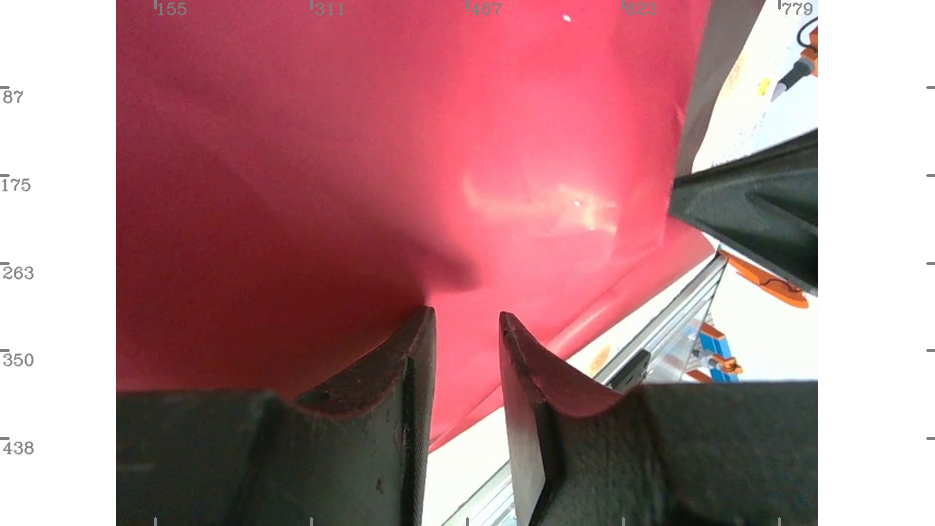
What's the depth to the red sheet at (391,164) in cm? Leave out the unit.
11
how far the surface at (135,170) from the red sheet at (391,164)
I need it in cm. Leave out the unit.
6
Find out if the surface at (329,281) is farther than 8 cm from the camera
Yes
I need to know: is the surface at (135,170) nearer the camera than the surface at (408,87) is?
Yes
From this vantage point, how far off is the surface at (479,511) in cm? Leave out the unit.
38
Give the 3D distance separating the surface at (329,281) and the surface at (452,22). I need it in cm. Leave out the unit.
7
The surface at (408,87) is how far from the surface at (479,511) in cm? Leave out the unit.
38
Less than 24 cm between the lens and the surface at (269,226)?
Yes
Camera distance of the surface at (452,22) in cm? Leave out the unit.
11
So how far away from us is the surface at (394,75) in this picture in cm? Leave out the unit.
10
